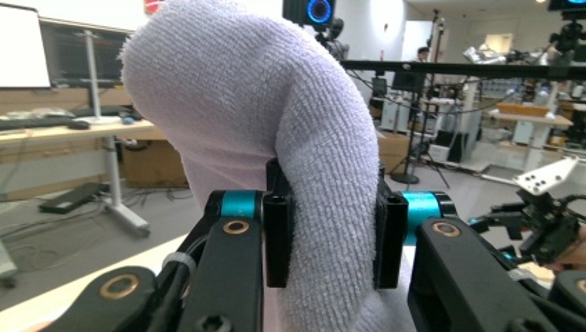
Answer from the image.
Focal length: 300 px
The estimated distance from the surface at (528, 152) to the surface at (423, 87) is 1.3 meters.
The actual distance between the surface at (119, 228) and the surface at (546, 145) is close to 4.3 meters.
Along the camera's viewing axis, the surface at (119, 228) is 1.8 meters out.
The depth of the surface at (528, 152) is 3.3 meters.
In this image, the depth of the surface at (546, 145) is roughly 3.4 meters.
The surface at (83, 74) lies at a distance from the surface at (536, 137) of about 4.0 meters.
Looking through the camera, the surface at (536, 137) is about 3.1 meters away.
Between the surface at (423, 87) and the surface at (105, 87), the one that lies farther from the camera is the surface at (423, 87).
